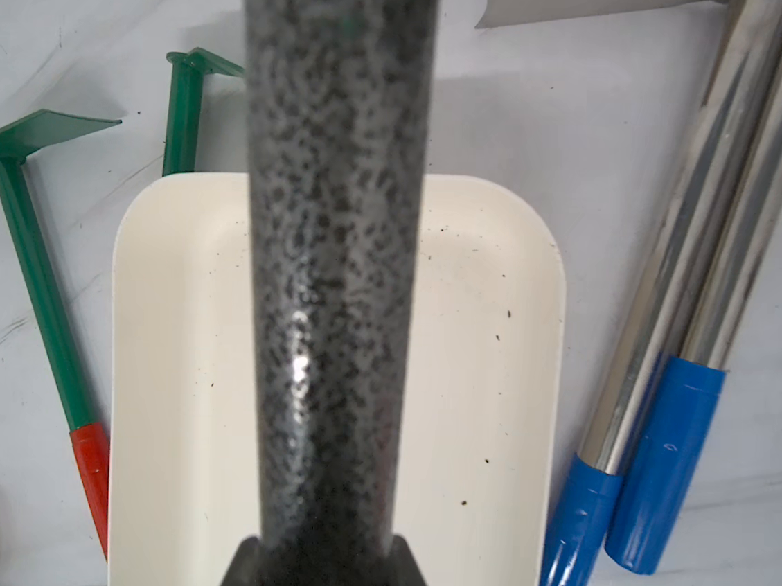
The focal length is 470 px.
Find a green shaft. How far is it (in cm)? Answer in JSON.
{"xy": [21, 220], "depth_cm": 39.7}
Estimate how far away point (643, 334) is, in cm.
24.3
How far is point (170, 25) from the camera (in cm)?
35.9
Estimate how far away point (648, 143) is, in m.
0.256
